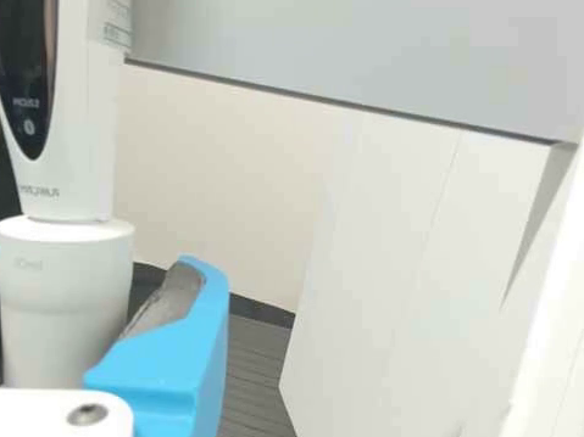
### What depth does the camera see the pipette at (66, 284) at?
10.3 cm.

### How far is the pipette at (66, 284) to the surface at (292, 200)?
92.0 cm.

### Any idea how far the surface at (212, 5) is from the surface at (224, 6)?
0.4 cm.

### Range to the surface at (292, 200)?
102.0 cm.

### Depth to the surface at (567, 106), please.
13.6 cm.

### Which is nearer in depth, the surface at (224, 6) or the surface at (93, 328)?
The surface at (93, 328).

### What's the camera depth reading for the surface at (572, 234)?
13.5 cm.

